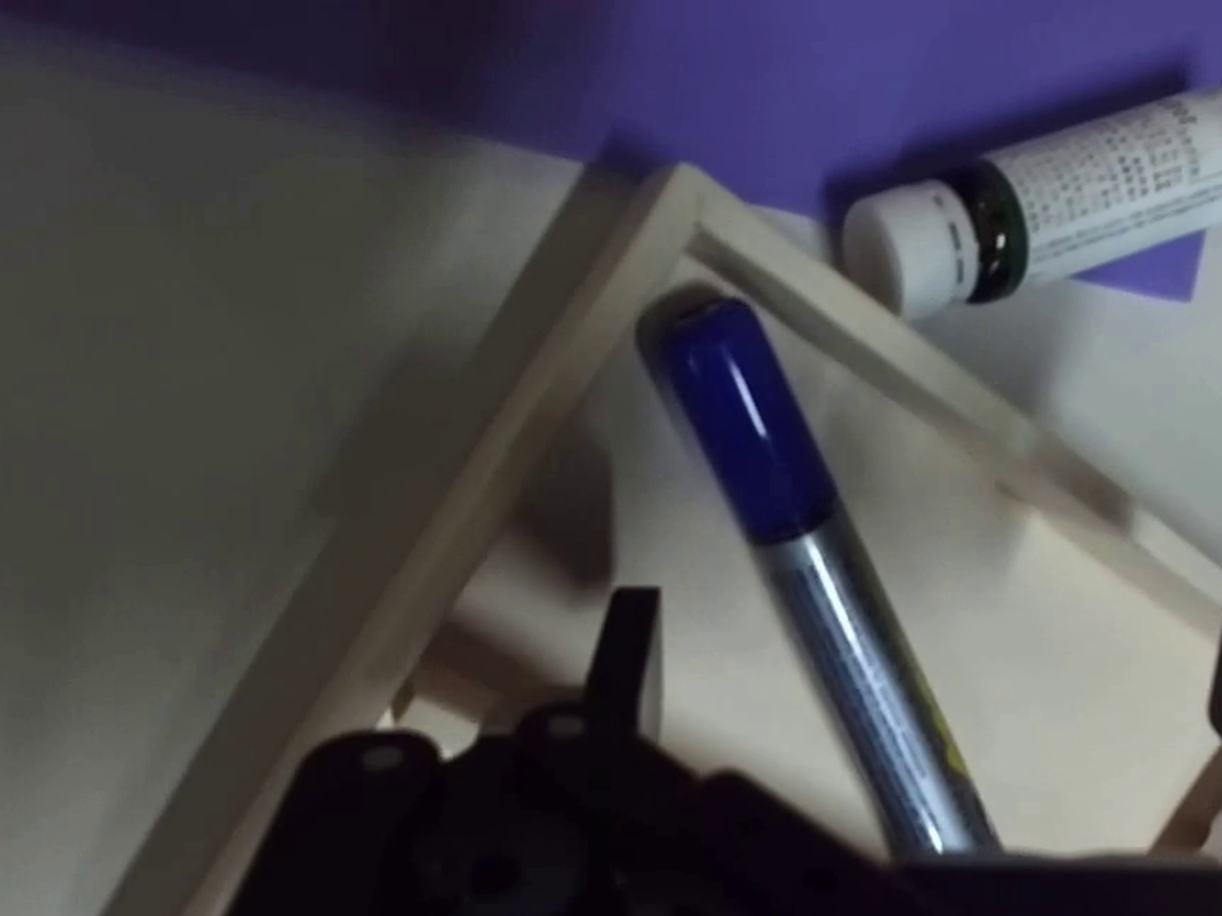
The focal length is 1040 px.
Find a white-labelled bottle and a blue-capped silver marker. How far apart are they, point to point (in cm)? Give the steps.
White-labelled bottle: at (1114, 185), depth ≈ 17.0 cm
Blue-capped silver marker: at (821, 577), depth ≈ 17.6 cm
Offset across the image ≈ 8.0 cm
Depth offset = 17.6 − 17.0 = 0.6 cm
Total distance = √(offset across the image² + depth offset²) = √(8.0² + 0.6²) = 8.0 cm
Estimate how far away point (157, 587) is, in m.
0.160
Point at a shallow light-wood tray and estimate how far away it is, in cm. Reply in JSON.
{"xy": [831, 319], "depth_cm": 17.4}
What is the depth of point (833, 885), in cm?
8.4
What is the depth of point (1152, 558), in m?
0.209
